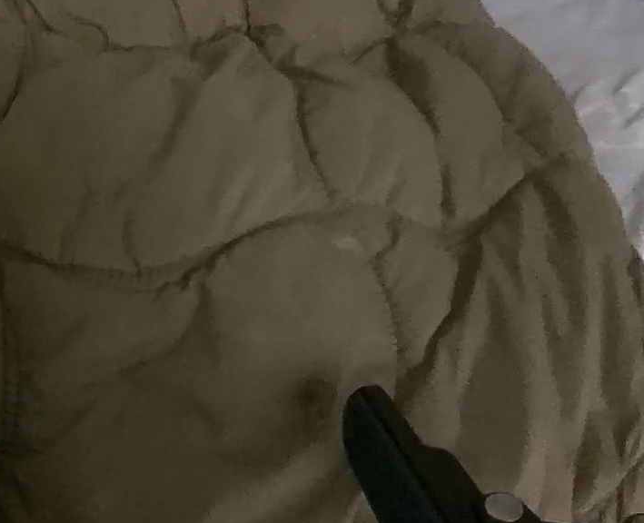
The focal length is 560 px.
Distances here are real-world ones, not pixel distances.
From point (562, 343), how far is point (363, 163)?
0.265 feet

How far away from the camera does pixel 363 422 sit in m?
0.11

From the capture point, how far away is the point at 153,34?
0.18m

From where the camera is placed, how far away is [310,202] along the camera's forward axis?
0.15m

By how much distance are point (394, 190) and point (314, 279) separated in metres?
0.04

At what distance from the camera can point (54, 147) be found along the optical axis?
0.451ft

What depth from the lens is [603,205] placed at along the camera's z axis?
186mm

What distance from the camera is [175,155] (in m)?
0.15

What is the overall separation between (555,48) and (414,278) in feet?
1.13

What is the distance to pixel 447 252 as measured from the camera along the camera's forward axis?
165mm

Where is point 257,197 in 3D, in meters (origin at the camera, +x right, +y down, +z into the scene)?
(-0.017, -0.017, 0.150)

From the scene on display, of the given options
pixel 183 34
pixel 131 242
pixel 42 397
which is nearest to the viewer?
pixel 42 397

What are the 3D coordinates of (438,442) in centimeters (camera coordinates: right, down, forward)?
(3.2, 4.5, 13.7)

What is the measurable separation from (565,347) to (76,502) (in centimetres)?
13.6

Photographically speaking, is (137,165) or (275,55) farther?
(275,55)

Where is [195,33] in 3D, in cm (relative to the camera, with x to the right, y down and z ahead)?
(-4.4, -8.5, 19.2)

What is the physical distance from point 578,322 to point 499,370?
0.106 feet

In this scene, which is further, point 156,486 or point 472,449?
point 472,449

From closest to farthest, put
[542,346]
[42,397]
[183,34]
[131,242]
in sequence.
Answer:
[42,397], [131,242], [542,346], [183,34]

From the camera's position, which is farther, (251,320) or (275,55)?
(275,55)

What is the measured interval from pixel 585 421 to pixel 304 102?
0.430ft

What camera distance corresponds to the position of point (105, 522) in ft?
0.34

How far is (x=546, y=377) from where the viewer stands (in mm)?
149
